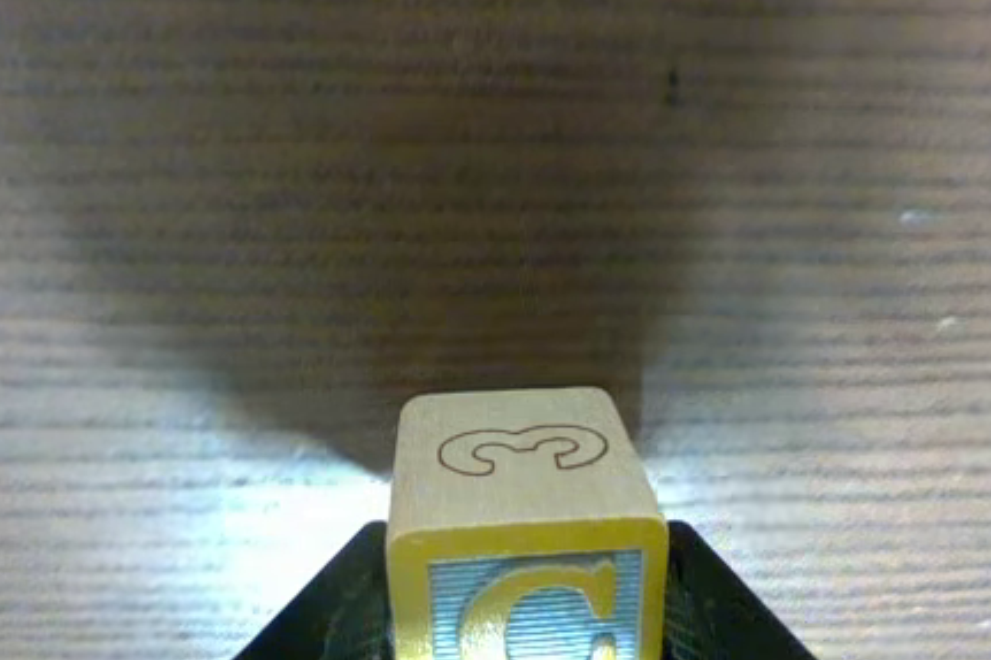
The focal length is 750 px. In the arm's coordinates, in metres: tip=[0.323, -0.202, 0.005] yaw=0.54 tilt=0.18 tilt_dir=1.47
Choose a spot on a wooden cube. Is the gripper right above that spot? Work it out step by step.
Wooden cube: at (527, 490)
Where the gripper would land: (508, 567)
Gap right in the picture: about 0.001 m
Gap up in the picture: about 0.018 m
Picture right, in the arm's axes = (cos(yaw), sin(yaw)) = (cos(0.54), sin(0.54)) = (0.858, 0.514)
Picture up, in the arm's axes = (-sin(yaw), cos(yaw)) = (-0.514, 0.858)
Move = gap right * picture right + gap up * picture up = 0.001 * (0.858, 0.514) + 0.018 * (-0.514, 0.858) = (-0.008, 0.016) m
Target = tip + move = (0.323, -0.202) + (-0.008, 0.016) = (0.315, -0.186) m
Length of the move = sqrt((-0.008)^2 + 0.016^2) = 0.018 m
Lined up (within 0.02 m)? 0.018 < 0.02, so yes
